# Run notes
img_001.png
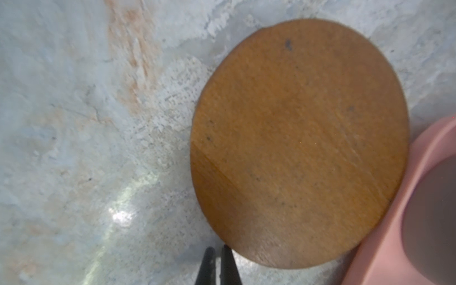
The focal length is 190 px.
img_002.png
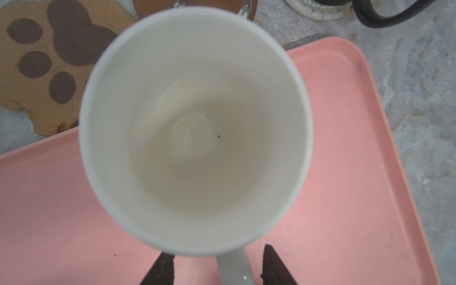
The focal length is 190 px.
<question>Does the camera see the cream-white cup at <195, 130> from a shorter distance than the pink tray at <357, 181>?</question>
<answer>Yes.</answer>
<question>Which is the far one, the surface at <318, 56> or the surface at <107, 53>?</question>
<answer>The surface at <318, 56>.</answer>
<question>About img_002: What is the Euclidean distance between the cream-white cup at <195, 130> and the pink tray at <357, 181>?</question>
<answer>6.2 in.</answer>
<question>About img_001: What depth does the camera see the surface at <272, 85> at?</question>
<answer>3.3 in.</answer>
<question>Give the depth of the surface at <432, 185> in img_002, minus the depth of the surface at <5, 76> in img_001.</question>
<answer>5.1 in.</answer>
